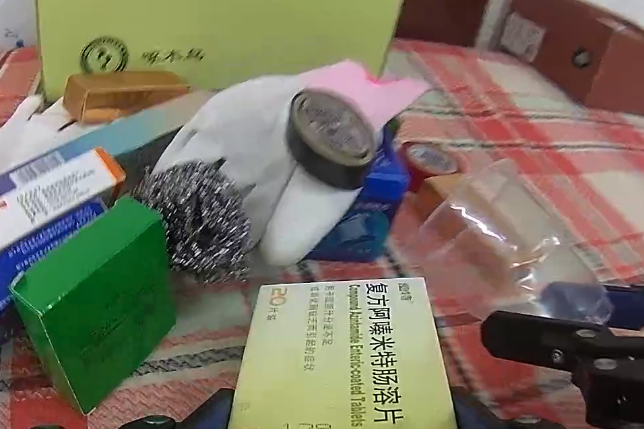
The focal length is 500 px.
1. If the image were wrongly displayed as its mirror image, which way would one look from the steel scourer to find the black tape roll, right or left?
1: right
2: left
2: left
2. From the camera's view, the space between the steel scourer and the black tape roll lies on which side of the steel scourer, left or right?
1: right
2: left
1: right
